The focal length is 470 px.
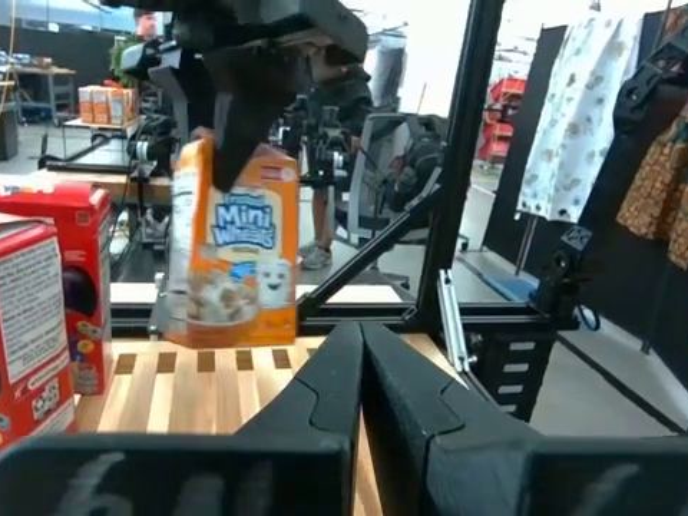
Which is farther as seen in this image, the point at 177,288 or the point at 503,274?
the point at 503,274

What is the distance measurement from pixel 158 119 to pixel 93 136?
36.2cm

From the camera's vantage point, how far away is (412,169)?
211.9cm

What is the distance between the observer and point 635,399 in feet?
7.27

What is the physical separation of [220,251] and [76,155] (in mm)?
1795

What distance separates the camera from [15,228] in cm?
18.4

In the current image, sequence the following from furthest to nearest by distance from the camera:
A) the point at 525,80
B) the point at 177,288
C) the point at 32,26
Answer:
the point at 32,26 → the point at 525,80 → the point at 177,288

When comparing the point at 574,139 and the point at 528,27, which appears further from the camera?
the point at 528,27

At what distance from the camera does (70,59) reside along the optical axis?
4.40 meters

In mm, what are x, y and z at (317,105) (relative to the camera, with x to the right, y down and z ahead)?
(-115, -645, 1962)

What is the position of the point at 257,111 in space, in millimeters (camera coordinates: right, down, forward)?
(-54, -91, 284)

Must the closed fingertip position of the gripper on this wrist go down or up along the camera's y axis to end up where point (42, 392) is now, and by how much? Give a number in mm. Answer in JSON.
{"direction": "down", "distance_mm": 42}

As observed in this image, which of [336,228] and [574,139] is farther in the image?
[574,139]

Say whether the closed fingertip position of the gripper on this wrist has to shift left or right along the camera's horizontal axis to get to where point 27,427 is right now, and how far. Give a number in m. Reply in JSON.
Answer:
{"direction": "left", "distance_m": 0.147}

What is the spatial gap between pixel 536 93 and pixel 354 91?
188.7 cm

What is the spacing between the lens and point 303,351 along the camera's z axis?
35.7cm

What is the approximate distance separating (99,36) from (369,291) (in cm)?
490.6

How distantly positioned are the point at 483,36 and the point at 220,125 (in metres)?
0.46

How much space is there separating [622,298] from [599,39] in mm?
1587

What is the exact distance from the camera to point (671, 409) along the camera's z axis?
2.19m

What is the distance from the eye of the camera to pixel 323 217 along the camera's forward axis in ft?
8.94

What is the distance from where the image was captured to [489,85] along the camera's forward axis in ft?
2.06

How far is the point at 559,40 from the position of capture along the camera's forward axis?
3255 millimetres

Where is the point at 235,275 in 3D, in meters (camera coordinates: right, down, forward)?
(-0.071, 0.012, 0.300)

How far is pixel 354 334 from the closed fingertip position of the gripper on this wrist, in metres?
0.02

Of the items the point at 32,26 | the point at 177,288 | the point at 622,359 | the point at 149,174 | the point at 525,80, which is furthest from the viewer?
the point at 32,26

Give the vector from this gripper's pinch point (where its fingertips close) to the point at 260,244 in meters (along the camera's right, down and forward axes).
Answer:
(-0.060, -0.029, 0.193)
